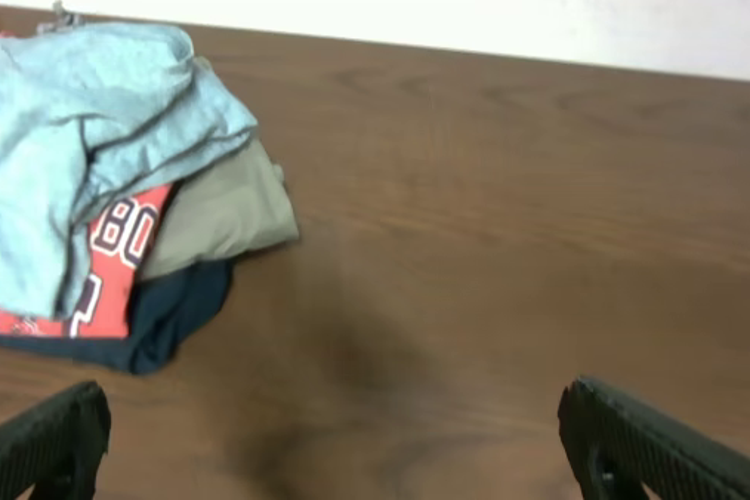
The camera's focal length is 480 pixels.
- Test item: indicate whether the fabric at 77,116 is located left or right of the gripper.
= left
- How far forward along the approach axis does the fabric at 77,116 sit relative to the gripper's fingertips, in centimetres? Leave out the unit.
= 22.9
